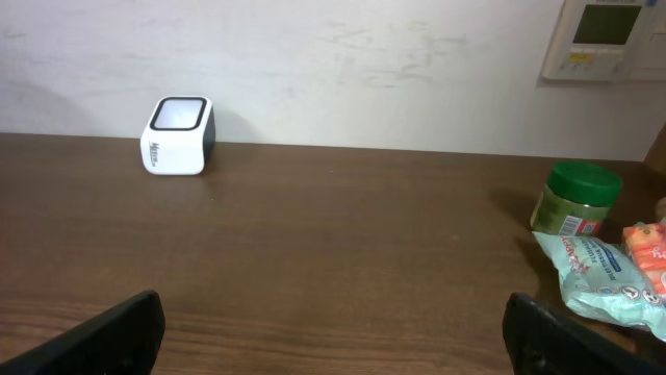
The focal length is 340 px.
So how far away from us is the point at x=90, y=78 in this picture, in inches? It's roughly 23.2 inches from the lens.
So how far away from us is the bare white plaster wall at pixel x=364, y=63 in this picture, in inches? It's roughly 22.0 inches from the lens.
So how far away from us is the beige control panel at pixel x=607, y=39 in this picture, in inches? It's roughly 20.0 inches from the lens.
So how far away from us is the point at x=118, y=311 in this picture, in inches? It's roughly 3.1 inches from the lens.
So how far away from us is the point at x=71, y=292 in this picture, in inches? It's roughly 12.3 inches from the lens.
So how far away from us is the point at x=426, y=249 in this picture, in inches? It's roughly 15.1 inches from the lens.
